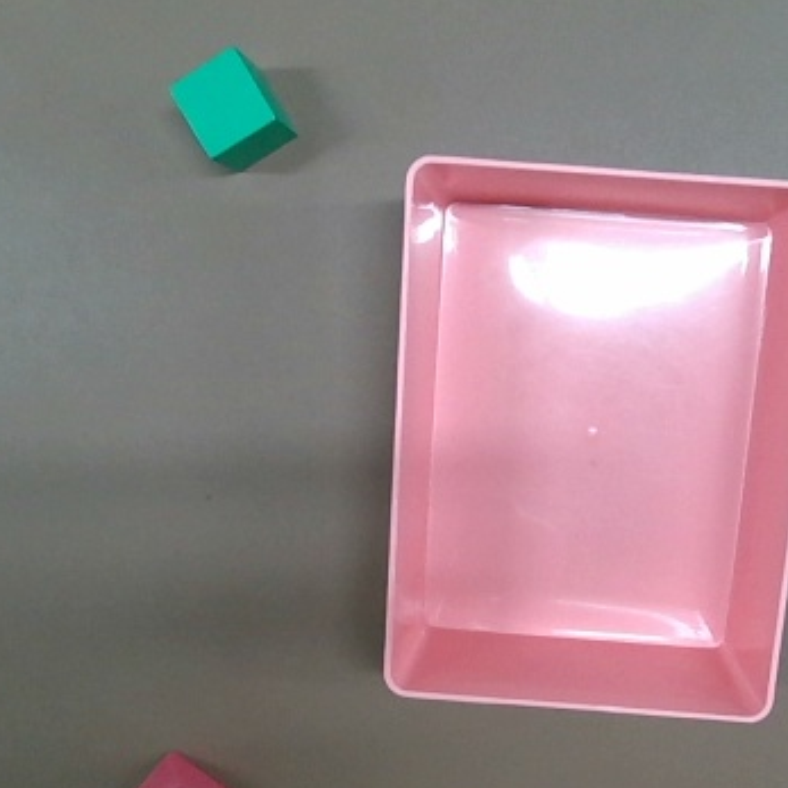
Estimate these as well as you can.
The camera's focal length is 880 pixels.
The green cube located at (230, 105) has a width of 56 millimeters.
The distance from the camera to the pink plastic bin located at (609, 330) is 598 millimeters.
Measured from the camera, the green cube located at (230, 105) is 534 millimeters away.
